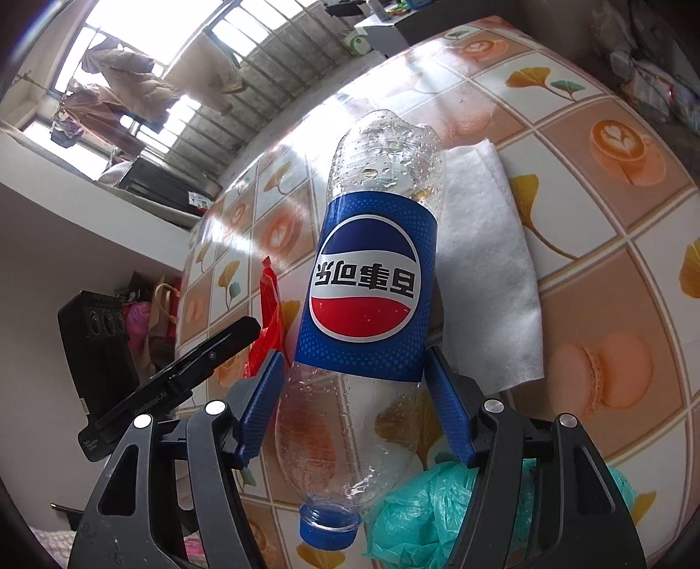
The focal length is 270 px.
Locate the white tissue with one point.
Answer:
(490, 272)

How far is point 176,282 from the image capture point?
1.27 meters

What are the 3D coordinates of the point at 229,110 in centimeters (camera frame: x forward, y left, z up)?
(166.0, 105.6, 144.7)

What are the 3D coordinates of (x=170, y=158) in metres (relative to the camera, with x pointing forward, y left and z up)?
(1.856, 1.763, 1.221)

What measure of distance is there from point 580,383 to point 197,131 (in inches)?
105.40

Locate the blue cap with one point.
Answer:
(328, 528)

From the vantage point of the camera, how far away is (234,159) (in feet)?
6.82

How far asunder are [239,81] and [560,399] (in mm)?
2388

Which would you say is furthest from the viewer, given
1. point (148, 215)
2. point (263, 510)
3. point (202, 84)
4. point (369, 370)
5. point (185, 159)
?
point (185, 159)

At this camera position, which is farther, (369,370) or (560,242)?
(560,242)

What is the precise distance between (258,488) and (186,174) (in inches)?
108.79

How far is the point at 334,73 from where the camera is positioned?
5.110ft

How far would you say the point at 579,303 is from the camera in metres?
0.13

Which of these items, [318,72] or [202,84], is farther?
[318,72]

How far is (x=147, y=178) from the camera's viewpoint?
127.1 cm

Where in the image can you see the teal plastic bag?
[420,512]

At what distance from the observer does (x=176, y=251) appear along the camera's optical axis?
1.23 meters

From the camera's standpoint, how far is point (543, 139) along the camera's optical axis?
162 millimetres

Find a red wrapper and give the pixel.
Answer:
(269,315)

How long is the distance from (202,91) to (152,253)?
1380mm

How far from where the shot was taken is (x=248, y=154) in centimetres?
187.7
